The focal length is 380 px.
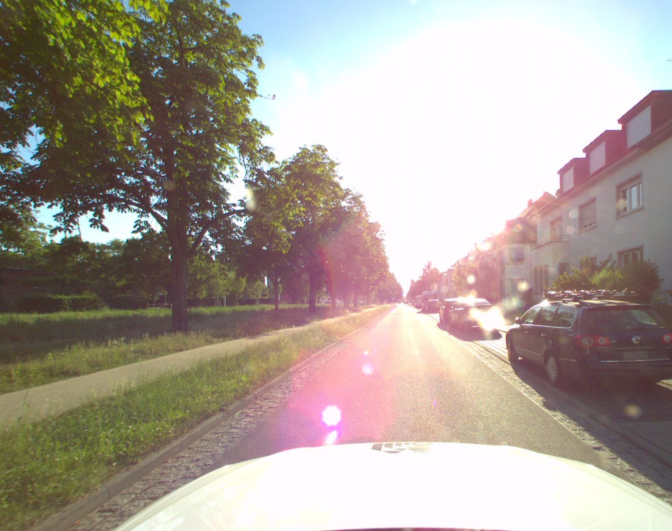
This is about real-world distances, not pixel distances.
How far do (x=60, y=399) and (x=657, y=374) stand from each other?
29.4 ft

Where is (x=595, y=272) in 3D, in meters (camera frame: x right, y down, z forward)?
(10.85, 0.23, 14.26)

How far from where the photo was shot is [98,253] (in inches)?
2363

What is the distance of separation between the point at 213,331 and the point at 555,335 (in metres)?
11.6

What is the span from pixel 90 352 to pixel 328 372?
6.16 metres

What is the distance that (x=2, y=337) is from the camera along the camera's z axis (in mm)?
13024

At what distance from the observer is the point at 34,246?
4755 cm

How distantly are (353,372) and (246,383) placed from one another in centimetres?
231

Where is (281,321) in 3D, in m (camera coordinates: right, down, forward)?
(-2.76, 3.02, 20.79)

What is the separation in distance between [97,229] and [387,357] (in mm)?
9990

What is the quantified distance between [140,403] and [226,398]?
3.58 feet

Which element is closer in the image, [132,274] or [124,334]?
[124,334]

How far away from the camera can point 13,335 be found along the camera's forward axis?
529 inches

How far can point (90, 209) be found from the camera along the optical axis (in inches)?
496

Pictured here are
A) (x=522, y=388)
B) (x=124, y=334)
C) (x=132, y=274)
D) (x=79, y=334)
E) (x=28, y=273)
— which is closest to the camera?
(x=522, y=388)

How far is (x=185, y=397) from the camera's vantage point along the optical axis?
582 cm

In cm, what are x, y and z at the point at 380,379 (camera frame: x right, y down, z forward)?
(89, 218, 711)

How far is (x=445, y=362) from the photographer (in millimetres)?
8591

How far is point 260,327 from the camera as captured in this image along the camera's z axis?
17781 mm

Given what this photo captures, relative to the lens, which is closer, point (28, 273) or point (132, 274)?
point (28, 273)

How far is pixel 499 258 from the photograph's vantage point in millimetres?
38064

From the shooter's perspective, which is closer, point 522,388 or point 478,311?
point 522,388

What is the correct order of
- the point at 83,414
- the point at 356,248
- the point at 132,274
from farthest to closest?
the point at 132,274 > the point at 356,248 > the point at 83,414
